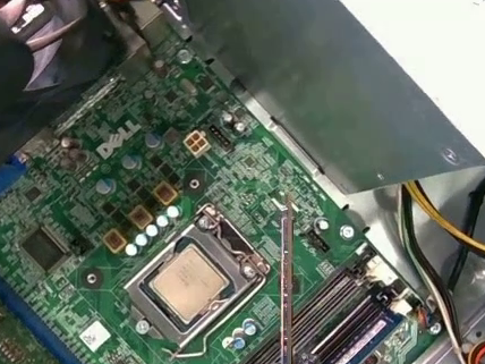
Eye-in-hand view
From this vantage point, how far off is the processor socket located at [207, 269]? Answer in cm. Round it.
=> around 24 centimeters
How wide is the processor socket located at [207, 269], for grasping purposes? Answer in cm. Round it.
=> around 5 centimeters
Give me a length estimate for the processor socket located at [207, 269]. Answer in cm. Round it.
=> around 7 centimeters
